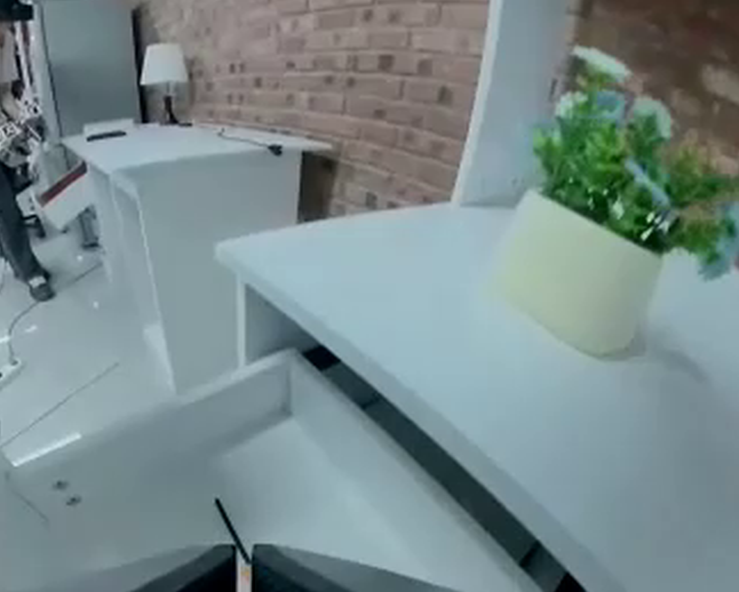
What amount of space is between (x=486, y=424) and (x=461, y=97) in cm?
78.3

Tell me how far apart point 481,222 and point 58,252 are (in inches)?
95.02

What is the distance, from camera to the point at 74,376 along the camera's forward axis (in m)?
0.924

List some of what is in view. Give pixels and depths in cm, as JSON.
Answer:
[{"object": "shaft", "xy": [229, 531], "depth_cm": 23.9}]

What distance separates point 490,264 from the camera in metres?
0.341

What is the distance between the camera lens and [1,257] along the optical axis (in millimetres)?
1527

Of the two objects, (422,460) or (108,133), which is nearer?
(422,460)

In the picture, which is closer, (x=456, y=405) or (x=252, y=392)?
(x=456, y=405)

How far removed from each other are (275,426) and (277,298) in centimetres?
19.5

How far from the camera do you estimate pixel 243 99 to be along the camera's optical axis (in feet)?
3.997

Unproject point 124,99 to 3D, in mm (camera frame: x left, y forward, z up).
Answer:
(1278, 1619, 1244)

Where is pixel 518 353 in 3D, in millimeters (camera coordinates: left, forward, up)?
(-94, 224, -32)

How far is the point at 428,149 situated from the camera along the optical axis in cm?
84.8

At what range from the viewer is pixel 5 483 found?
0.456 feet

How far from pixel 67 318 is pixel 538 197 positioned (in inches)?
67.75

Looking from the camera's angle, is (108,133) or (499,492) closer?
(499,492)

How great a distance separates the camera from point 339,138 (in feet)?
3.292

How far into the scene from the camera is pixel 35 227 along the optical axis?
71.86 inches
